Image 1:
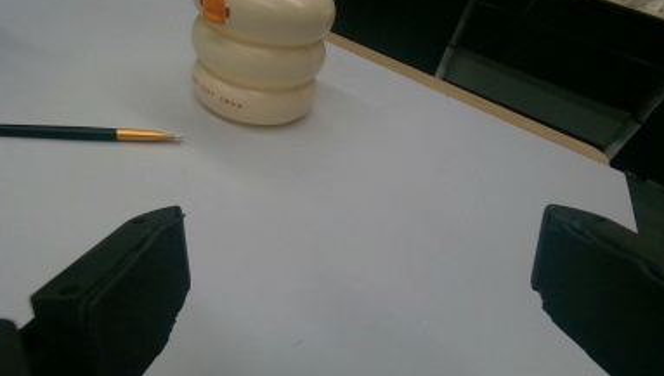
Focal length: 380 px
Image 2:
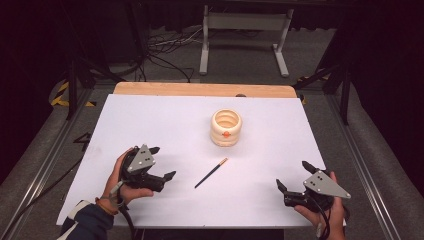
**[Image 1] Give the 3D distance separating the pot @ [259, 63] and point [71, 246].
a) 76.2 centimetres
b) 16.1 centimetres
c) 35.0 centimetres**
b)

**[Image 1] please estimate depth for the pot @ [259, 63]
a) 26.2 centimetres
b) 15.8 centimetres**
a)

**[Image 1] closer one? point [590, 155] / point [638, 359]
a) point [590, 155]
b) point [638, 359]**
b)

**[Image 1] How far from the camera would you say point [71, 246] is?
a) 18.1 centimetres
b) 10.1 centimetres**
a)

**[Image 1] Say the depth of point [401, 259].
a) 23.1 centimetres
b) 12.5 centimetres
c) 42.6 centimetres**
a)

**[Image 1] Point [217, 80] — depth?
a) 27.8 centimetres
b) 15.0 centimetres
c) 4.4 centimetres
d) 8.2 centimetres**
a)

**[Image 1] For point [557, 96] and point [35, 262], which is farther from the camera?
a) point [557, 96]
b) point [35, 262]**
a)

